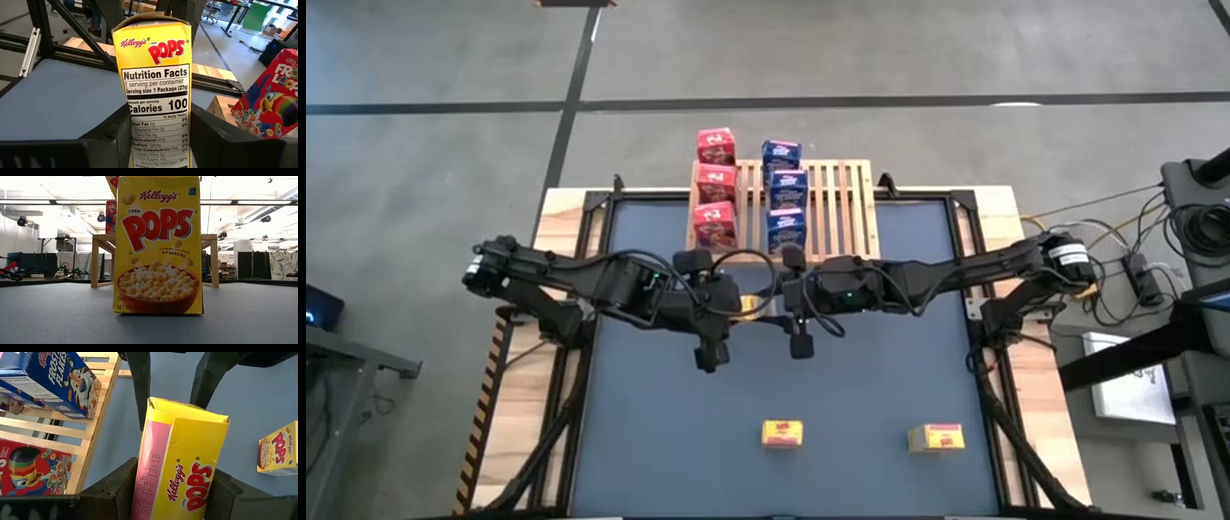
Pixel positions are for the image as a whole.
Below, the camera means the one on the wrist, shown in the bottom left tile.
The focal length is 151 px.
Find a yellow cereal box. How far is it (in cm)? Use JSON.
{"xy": [187, 459], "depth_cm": 7.0}
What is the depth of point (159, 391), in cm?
43.7
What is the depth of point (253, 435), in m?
0.35
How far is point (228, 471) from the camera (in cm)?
34.4
